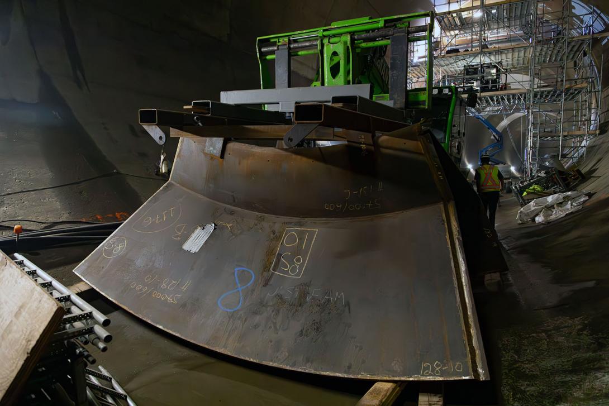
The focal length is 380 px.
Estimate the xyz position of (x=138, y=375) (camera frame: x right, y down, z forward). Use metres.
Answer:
(-1.02, 1.06, 2.35)

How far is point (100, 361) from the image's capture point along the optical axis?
2475 millimetres

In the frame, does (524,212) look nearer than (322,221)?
No

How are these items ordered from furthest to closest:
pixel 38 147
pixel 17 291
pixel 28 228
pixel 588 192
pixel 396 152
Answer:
pixel 588 192 > pixel 38 147 > pixel 28 228 > pixel 396 152 > pixel 17 291

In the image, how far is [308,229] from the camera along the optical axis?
281 centimetres

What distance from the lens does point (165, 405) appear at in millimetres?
2086

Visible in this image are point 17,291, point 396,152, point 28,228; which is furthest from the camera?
point 28,228

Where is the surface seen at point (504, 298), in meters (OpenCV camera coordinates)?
(1.80, 0.86, 3.43)

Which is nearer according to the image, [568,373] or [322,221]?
[568,373]

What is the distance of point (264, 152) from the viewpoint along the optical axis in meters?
2.95

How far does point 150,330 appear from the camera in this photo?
2.81 meters

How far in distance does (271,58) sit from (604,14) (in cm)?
1088

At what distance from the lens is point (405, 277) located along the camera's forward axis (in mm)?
2332

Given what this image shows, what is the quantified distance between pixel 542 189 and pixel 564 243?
4171 mm

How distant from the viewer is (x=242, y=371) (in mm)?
2369

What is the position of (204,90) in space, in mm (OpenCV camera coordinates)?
(-2052, -2323, 7844)

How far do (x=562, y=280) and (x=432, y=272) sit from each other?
2055mm

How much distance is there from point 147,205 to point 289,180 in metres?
1.46

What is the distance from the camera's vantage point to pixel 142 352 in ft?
8.41

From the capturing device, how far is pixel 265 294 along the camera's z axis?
258 cm

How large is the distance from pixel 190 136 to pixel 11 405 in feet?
6.74

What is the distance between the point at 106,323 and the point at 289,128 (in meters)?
1.58
